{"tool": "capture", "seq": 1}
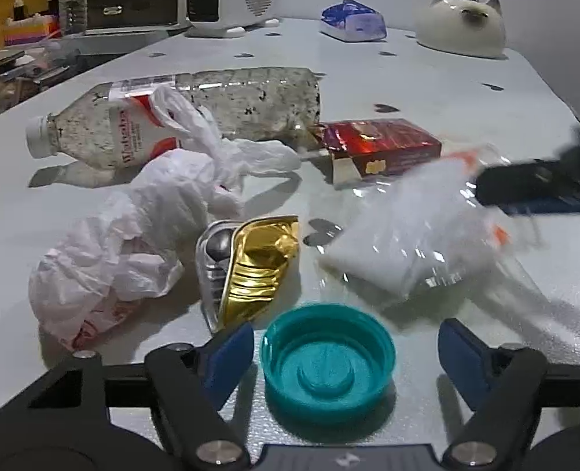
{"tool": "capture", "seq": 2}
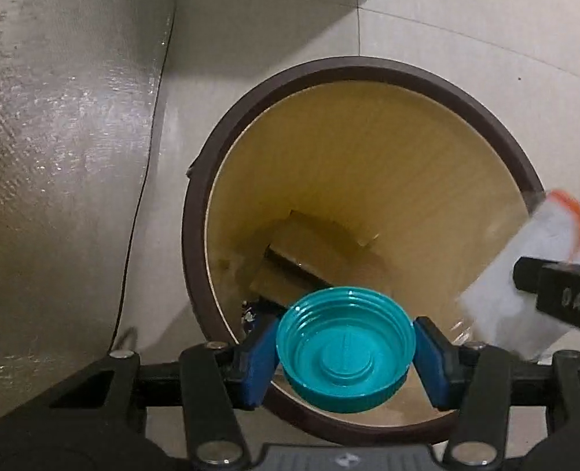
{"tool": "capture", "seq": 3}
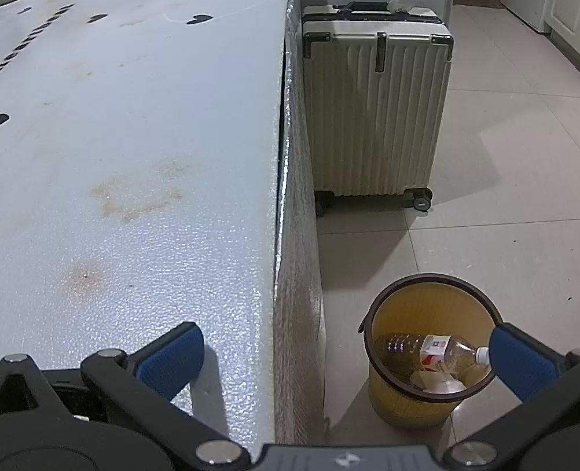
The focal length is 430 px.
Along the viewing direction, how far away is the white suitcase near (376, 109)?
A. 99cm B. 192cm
A. 99cm
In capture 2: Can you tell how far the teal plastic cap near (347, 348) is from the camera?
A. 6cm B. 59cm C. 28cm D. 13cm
D. 13cm
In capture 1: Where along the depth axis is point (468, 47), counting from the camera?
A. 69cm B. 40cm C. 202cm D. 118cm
A. 69cm
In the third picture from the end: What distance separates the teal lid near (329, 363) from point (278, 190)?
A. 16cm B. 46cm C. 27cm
A. 16cm
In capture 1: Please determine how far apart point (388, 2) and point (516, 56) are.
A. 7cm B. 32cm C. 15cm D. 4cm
B. 32cm
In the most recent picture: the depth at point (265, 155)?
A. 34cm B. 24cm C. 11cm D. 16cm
B. 24cm
